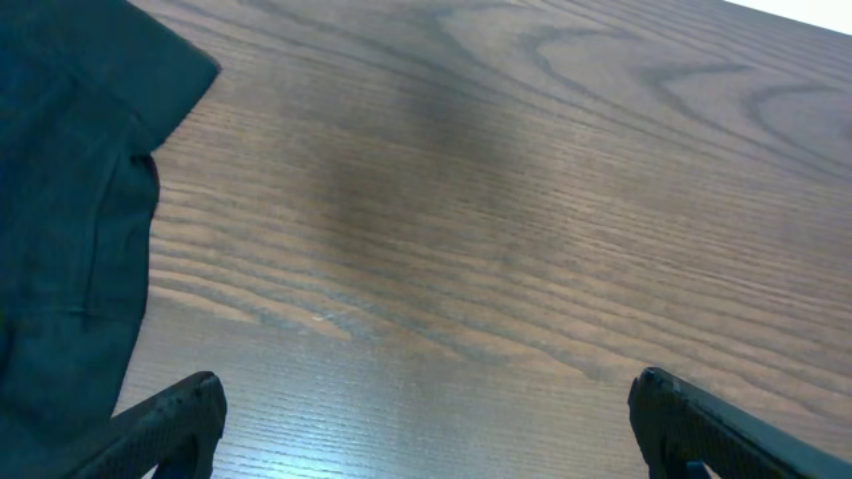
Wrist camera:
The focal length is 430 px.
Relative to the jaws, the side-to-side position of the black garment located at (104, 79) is 22.2 cm to the left.
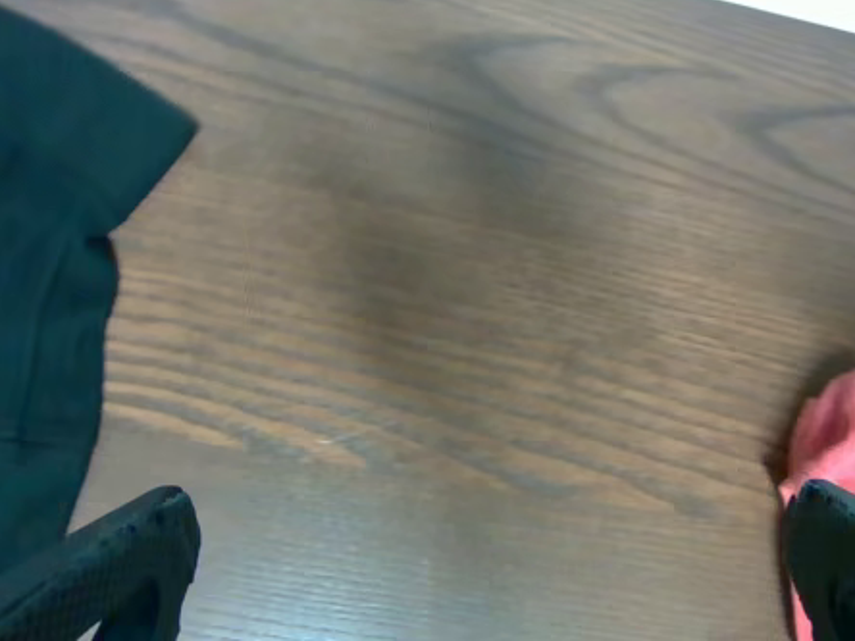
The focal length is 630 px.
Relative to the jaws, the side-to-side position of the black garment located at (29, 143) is 24.9 cm to the left.
